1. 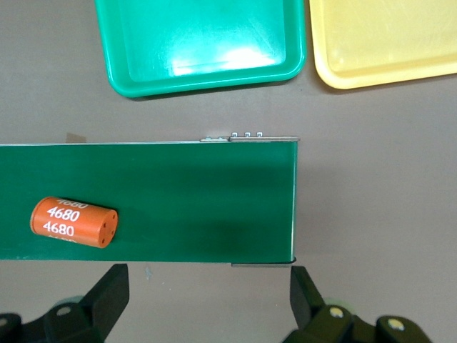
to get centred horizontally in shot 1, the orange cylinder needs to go right.
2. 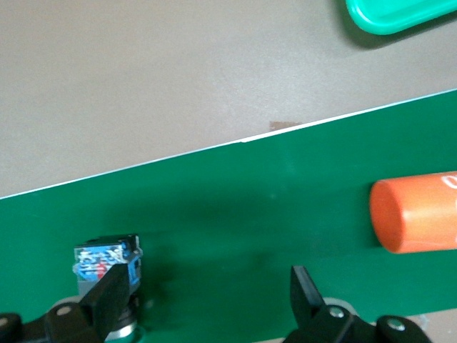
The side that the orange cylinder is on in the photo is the right.
